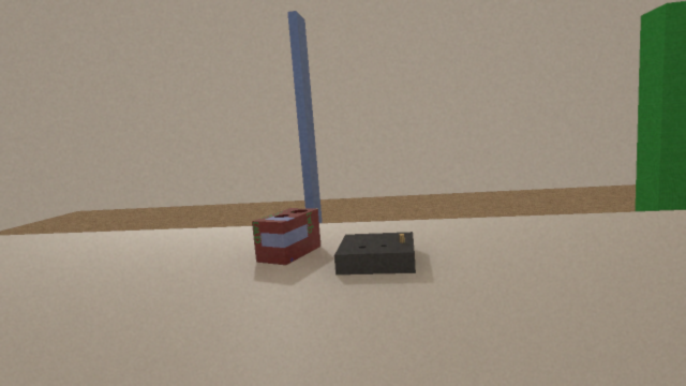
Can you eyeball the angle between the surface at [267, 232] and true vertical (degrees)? About 0 deg
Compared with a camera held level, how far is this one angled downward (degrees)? About 9 deg
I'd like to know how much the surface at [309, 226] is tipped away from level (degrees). About 90 deg
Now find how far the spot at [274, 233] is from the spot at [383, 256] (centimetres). About 13.4 centimeters
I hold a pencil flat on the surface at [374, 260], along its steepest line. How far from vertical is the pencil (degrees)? About 1 deg
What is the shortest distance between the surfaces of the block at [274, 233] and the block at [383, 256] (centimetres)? About 4.4 centimeters
